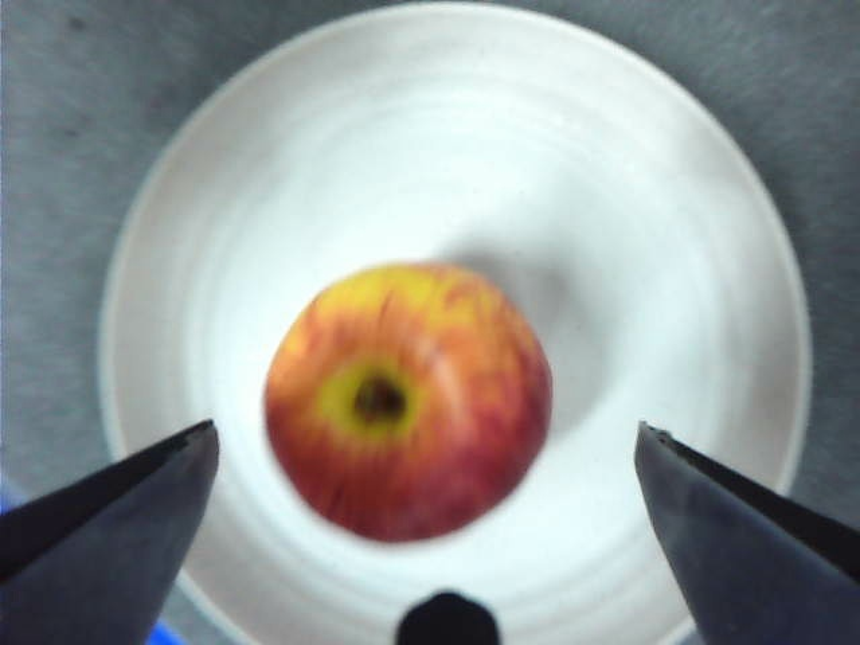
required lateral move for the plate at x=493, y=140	right
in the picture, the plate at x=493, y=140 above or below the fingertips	above
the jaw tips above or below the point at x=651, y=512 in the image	above
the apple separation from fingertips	0.012 m
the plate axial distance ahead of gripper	0.083 m
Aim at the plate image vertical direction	up
